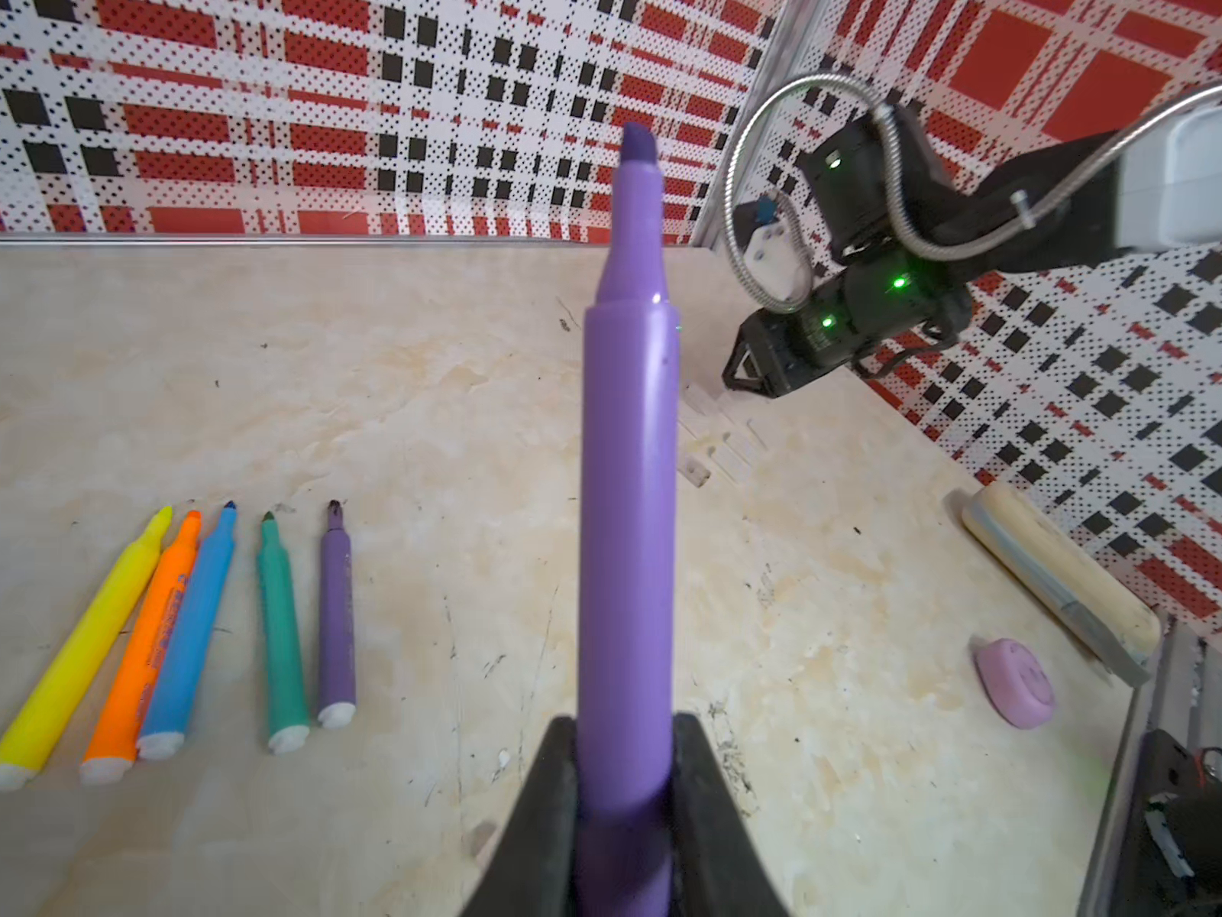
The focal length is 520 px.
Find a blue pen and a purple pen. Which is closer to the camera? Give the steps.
Blue pen: pixel (166, 724), depth ~ 20.9 cm
Purple pen: pixel (629, 399), depth ~ 6.6 cm
Comparison: 6.6 < 20.9
Closer: purple pen
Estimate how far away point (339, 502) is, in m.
0.32
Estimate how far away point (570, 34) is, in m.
0.55
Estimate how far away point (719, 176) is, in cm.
81.9
